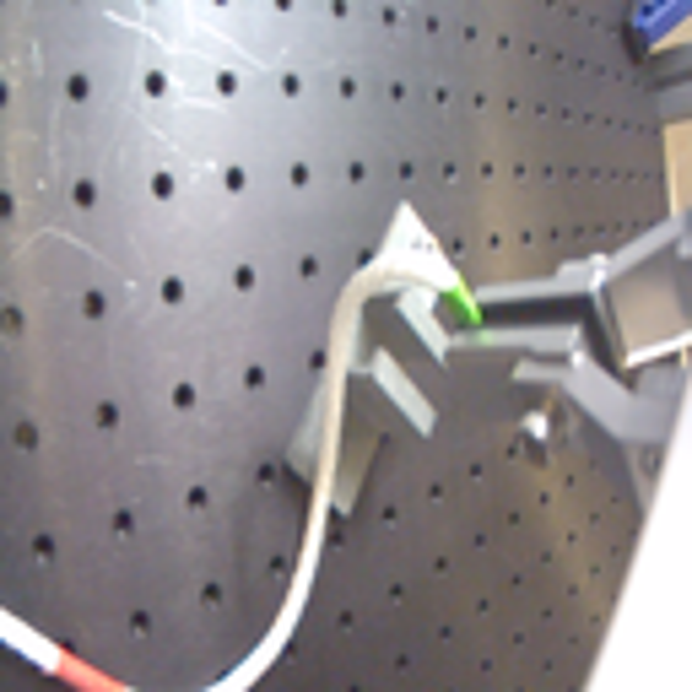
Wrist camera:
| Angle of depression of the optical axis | 55° |
